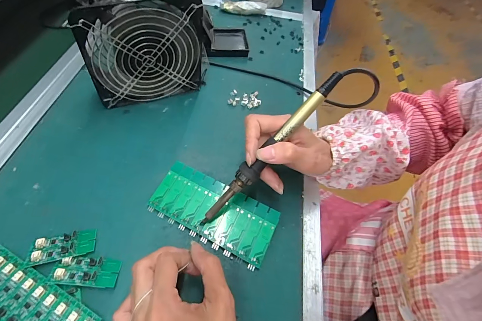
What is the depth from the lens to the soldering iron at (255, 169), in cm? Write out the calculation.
Opposite edges: (331, 76), (204, 224)
Real span across the view ≈ 19.9 cm
Span in pixels = √((331 − 204)² + (224 − 76)²) = 195 px
Focal length ≈ 260 px
Distance = focal length × real span / span in pixels = 260 × 19.9 / 195 = 26.5 cm
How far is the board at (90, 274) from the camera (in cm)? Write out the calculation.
Opposite edges: (53, 268), (118, 273)
Real span across the view ≈ 6.4 cm
Span in pixels = √((118 − 53)² + (273 − 268)²) = 65 px
Distance = focal length × real span / span in pixels = 260 × 6.4 / 65 = 25.6 cm
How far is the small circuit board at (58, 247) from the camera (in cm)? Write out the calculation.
Opposite edges: (28, 254), (96, 239)
Real span across the view ≈ 7.0 cm
Span in pixels = √((96 − 28)² + (254 − 239)²) = 70 px
Distance = focal length × real span / span in pixels = 260 × 7.0 / 70 = 26.0 cm
